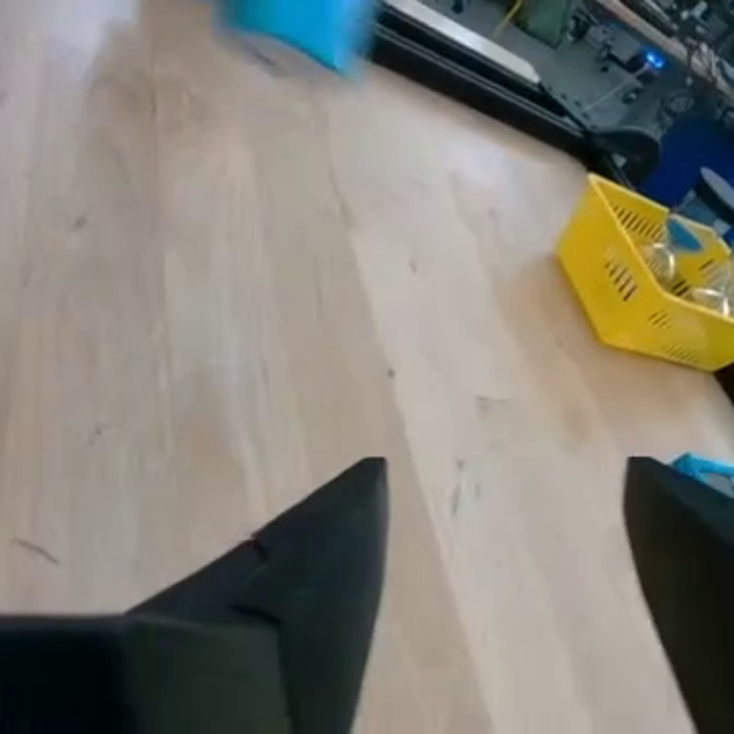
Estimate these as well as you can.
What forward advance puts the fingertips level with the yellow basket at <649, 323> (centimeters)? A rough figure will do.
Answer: Approx. 29 cm
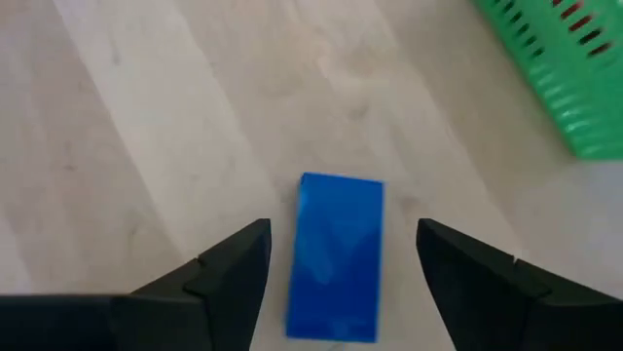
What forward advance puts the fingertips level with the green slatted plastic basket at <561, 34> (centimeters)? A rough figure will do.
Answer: Approx. 6 cm
